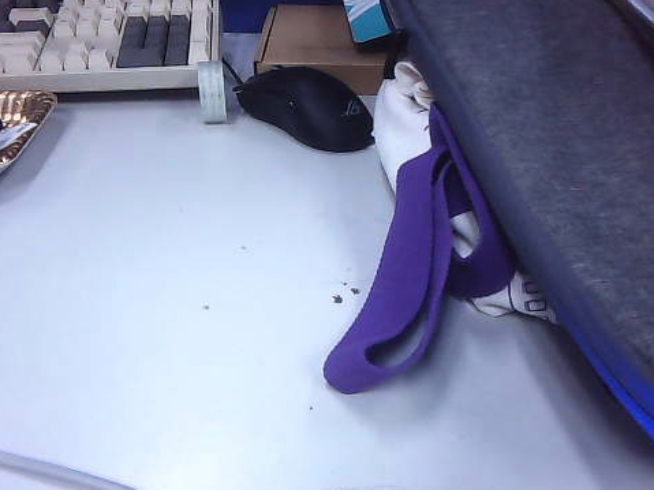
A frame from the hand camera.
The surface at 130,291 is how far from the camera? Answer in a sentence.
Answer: From where the picture was taken, the surface at 130,291 is about 0.330m away.
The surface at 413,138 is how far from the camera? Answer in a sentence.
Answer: From where the picture was taken, the surface at 413,138 is about 0.392m away.
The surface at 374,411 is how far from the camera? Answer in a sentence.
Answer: From where the picture was taken, the surface at 374,411 is about 0.269m away.
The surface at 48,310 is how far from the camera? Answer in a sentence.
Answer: From where the picture was taken, the surface at 48,310 is about 0.316m away.
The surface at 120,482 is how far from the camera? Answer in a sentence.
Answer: From where the picture was taken, the surface at 120,482 is about 0.236m away.
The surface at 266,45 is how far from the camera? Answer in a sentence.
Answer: From where the picture was taken, the surface at 266,45 is about 0.580m away.
